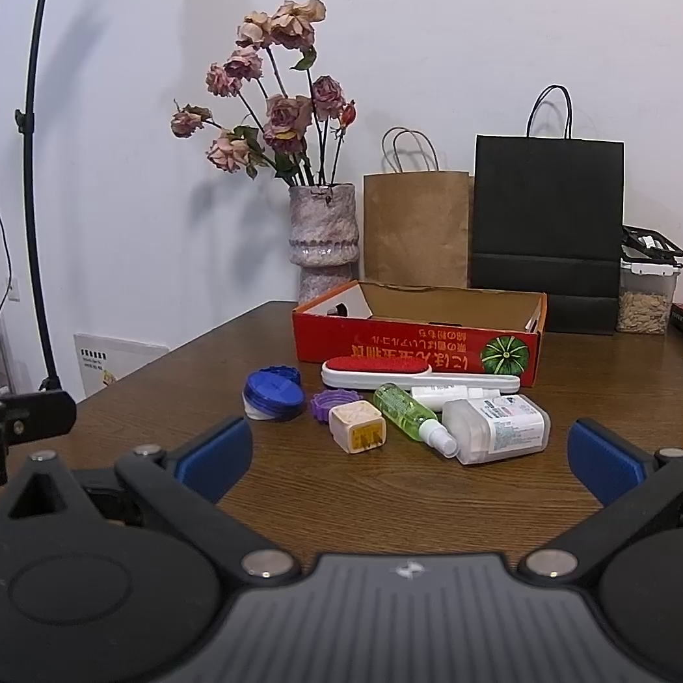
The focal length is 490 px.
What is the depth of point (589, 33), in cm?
77.3
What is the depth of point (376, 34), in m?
0.861
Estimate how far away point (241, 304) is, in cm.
107.3
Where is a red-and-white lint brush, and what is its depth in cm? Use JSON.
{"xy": [417, 372], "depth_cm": 56.9}
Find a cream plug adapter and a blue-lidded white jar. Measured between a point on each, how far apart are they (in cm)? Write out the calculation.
Cream plug adapter: pixel (357, 425), depth ≈ 42.7 cm
Blue-lidded white jar: pixel (274, 397), depth ≈ 48.0 cm
Difference in the image plane ≈ 9.4 cm
Depth difference = 48.0 − 42.7 = 5.3 cm
Straight-line distance = √(difference in the image plane² + depth difference²) = √(9.4² + 5.3²) = 10.8 cm
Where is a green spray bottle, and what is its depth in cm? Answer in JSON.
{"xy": [414, 415], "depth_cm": 45.7}
